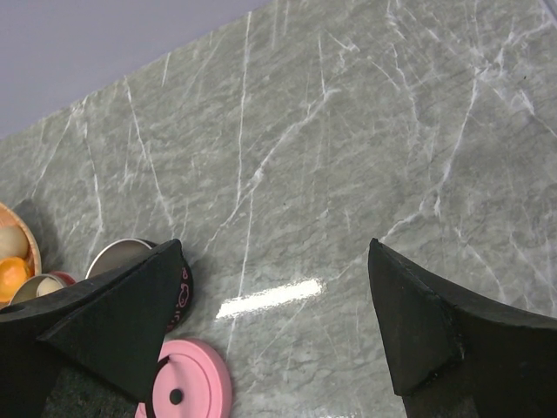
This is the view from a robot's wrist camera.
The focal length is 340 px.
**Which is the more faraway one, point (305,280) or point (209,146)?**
point (209,146)

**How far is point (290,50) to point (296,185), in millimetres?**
202

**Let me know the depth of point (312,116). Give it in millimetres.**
439

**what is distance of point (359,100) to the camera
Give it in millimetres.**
423

